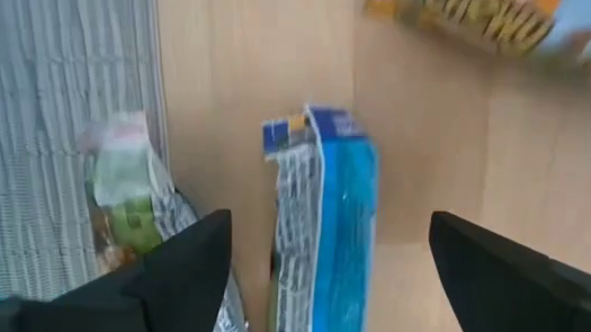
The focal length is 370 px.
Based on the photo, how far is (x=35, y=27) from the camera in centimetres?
11.5

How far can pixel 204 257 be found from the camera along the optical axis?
0.083m

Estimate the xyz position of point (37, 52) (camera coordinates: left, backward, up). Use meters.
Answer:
(0.083, -0.116, 0.037)

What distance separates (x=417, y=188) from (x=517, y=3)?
6.0cm

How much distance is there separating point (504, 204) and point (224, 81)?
4.15 inches

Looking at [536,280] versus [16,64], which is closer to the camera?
[536,280]

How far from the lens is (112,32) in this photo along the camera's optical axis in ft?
0.381

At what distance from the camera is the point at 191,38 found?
0.117 metres

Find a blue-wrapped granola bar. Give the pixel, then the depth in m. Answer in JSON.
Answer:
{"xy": [324, 233], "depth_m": 0.104}

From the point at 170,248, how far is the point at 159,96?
0.059 metres

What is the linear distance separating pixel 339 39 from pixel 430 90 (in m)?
0.035

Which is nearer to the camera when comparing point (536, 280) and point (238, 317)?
point (536, 280)

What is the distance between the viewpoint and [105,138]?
0.335 ft

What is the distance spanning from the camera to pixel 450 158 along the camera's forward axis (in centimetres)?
12.4

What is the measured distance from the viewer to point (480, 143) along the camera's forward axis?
124mm

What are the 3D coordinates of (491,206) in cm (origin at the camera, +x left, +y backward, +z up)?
(-6.9, -12.6, -1.4)

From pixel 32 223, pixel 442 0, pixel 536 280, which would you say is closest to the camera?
pixel 536 280

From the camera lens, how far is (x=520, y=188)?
12.6cm

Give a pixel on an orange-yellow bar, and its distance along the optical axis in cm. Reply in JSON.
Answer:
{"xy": [487, 9], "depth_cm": 9.8}
